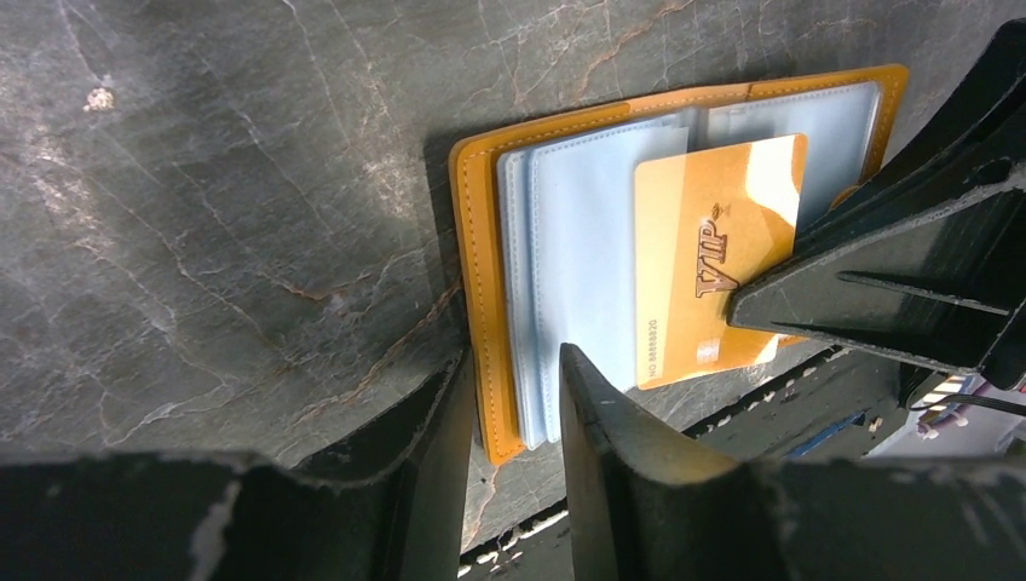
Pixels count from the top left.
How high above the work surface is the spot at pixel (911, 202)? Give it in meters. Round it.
0.05

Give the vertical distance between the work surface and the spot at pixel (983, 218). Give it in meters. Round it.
0.06

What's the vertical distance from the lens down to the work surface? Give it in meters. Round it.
0.12

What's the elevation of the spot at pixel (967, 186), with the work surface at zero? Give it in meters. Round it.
0.06

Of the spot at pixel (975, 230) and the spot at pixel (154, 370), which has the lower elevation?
spot at pixel (154, 370)

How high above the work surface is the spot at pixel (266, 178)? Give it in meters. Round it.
0.00

